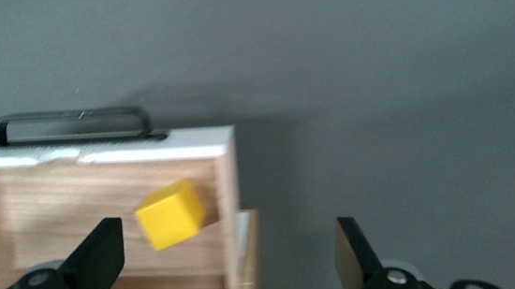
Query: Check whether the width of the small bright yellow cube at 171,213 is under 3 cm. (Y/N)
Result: N.
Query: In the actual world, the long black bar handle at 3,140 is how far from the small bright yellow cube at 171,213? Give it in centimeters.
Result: 21.9
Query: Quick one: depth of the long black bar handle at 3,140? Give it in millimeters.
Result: 421
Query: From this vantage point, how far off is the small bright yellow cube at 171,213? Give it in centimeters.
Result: 39.3
